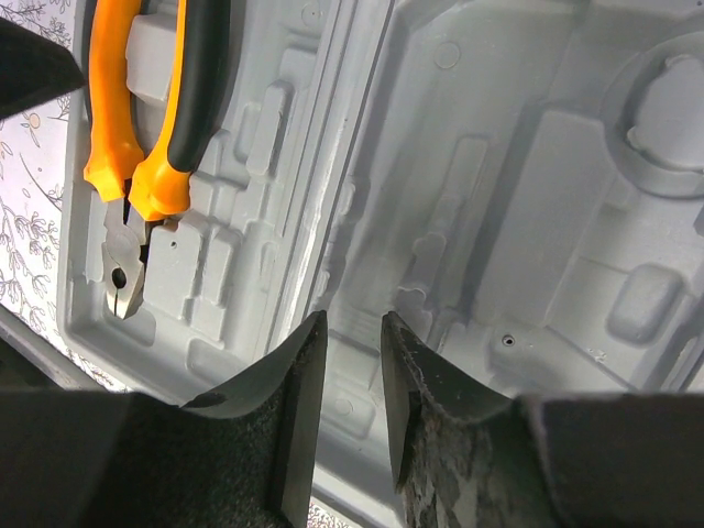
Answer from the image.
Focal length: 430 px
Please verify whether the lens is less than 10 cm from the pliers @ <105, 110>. no
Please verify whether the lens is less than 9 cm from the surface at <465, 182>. no
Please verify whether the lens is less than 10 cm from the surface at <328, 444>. no
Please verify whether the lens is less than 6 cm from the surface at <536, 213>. no
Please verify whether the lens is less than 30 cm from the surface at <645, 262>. yes
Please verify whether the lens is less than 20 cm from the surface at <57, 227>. no
